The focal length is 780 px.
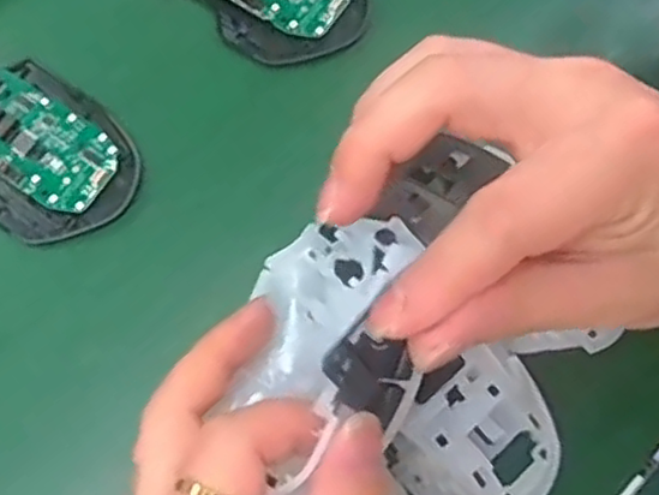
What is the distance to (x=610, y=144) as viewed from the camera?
0.689 ft

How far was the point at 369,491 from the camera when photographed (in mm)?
231

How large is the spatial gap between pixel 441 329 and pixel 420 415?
9.8cm

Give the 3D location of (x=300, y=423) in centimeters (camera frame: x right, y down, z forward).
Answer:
(-1.0, 5.3, 24.5)

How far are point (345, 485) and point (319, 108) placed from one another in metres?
0.21

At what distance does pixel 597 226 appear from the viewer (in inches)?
8.58

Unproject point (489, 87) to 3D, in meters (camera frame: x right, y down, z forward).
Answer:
(0.044, -0.045, 0.220)

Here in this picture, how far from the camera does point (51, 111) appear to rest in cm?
37.0

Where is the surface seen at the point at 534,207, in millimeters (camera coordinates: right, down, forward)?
(53, -11, 211)

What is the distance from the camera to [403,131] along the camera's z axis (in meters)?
0.22

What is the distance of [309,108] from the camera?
1.281 feet

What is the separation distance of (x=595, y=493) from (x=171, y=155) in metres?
0.25

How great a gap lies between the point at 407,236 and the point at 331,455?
0.254ft

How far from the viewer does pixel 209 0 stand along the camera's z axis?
1.297ft

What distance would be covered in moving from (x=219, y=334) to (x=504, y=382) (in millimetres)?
123

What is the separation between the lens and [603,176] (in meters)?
0.21

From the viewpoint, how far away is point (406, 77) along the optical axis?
0.22m
